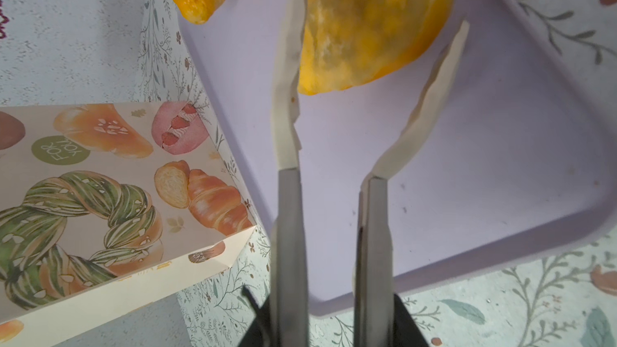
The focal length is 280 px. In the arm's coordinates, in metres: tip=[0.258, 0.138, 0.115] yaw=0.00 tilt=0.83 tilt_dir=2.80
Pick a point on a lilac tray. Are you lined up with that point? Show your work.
Lilac tray: pixel (514, 186)
Going straight down, the gripper lands at: (451, 216)
Error right in the picture: about 0.029 m
Error up in the picture: about 0.024 m
Picture right, in the arm's axes = (cos(yaw), sin(yaw)) = (cos(0.00), sin(0.00)) = (1.000, 0.000)
Picture up, in the arm's axes = (-sin(yaw), cos(yaw)) = (0.000, 1.000)
Move = error right * picture right + error up * picture up = 0.029 * (1.000, 0.000) + 0.024 * (0.000, 1.000) = (0.029, 0.024) m
New position = tip + move = (0.258, 0.138) + (0.029, 0.024) = (0.287, 0.162) m
Length of the move = sqrt(0.029^2 + 0.024^2) = 0.038 m
Lined up (within 0.02 m)? 0.038 >= 0.02, so no
